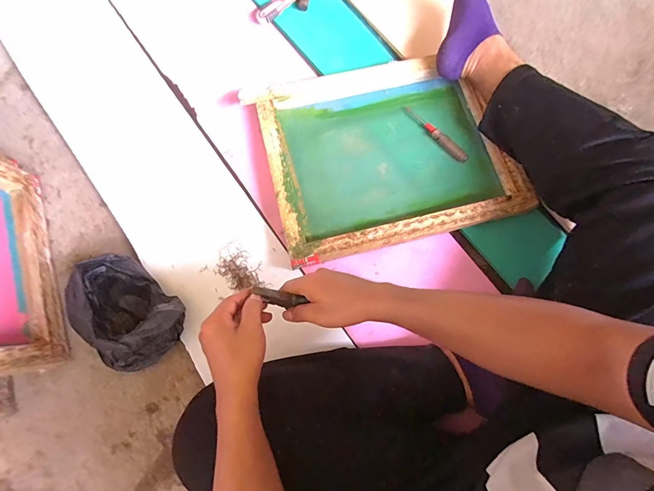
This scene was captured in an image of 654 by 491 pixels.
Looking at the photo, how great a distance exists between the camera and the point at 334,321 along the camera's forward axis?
1.454 feet

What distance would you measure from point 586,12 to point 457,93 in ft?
1.39

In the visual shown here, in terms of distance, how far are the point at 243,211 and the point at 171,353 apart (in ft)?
0.94

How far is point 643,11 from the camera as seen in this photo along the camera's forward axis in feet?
2.64

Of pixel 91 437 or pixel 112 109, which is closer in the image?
pixel 91 437

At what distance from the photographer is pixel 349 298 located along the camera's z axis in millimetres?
441

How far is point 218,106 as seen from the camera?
2.361 feet

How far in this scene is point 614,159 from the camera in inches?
18.86

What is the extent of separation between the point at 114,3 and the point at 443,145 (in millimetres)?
774

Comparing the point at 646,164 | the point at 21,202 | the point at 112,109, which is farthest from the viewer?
the point at 112,109

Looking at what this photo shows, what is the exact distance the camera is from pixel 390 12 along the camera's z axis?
841mm

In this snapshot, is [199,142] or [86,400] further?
[199,142]

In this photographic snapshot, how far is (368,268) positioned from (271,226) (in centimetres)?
19.9

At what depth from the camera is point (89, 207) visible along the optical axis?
26.75 inches

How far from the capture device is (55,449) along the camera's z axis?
0.58 m

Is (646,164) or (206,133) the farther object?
(206,133)

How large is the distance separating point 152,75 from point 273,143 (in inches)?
12.60

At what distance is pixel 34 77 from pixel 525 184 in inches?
39.21

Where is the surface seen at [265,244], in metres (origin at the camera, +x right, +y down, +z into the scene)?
(-0.116, -0.002, 0.658)

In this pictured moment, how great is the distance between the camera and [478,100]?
69.7cm

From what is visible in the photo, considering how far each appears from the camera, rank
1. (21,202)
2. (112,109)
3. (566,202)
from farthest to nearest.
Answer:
(112,109) > (21,202) > (566,202)

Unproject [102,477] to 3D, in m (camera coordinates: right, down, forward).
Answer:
(-0.367, 0.380, 0.571)

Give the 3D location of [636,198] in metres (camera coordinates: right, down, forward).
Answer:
(0.413, -0.062, 0.465)
